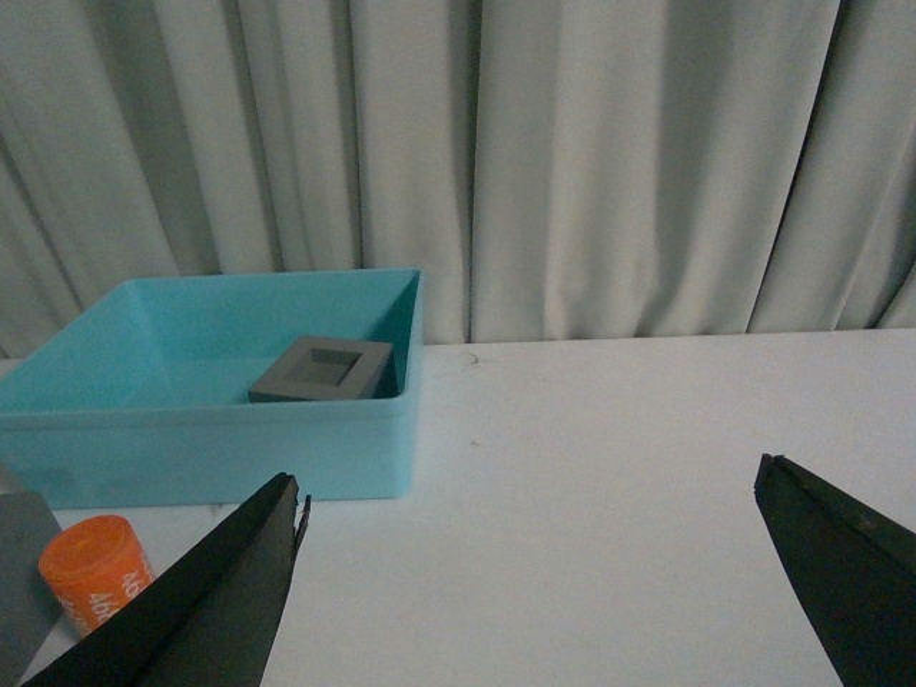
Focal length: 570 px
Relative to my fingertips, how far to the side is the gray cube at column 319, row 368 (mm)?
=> 128 millimetres to the left
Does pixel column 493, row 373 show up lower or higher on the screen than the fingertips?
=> higher
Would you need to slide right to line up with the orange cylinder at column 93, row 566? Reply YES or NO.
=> NO
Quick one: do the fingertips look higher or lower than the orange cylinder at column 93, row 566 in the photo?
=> higher
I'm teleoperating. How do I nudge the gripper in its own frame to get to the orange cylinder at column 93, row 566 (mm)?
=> 206 millimetres to the left / 184 millimetres down / 129 millimetres forward
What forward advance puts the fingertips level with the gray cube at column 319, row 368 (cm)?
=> about 33.8 centimetres
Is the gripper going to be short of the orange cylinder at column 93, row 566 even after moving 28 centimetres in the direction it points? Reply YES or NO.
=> NO
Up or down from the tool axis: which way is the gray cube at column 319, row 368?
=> down
